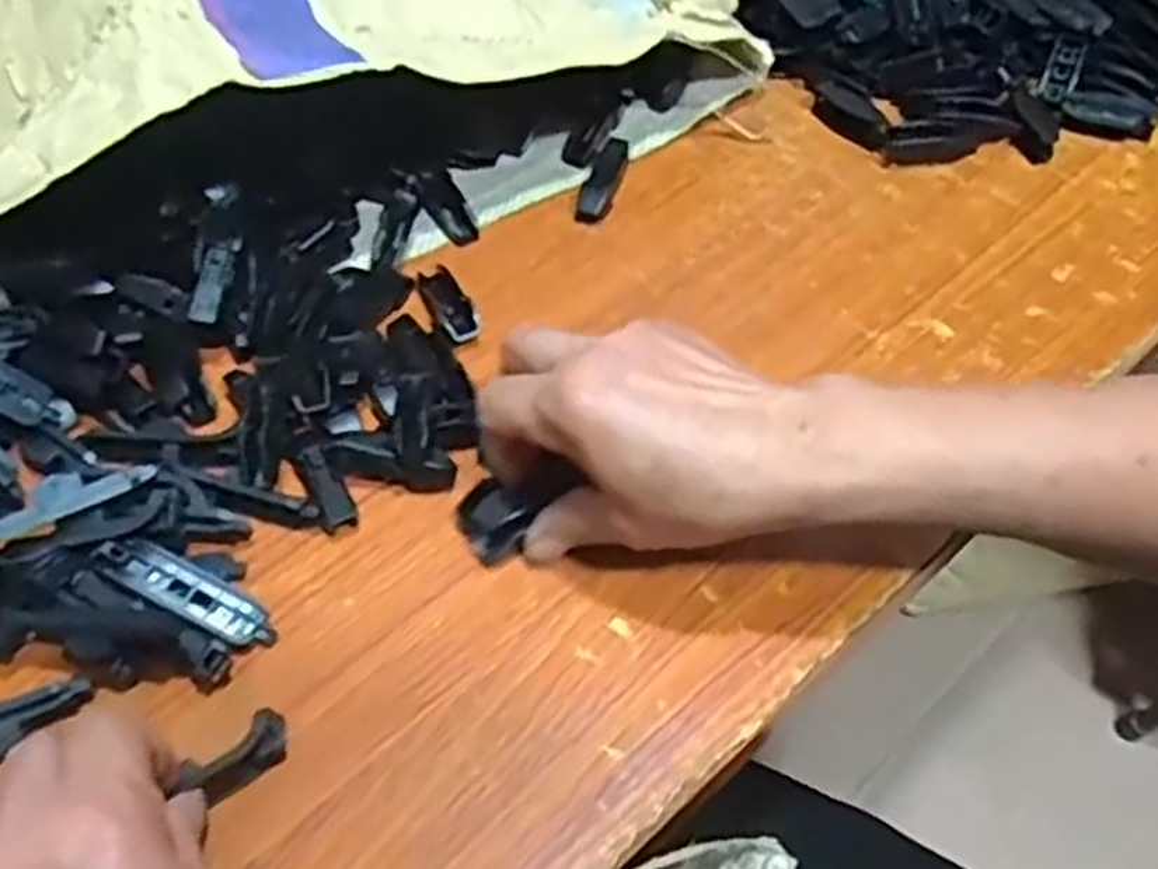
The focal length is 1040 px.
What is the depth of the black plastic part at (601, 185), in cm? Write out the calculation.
Edges: (619, 138), (585, 222)
Physical size ≈ 4.8 cm
Apparent size = √((619 - 585)² + (222 - 138)²) = 91 px
Depth = focal length × physical size / apparent size = 1040 × 4.8 / 91 = 54.9 cm
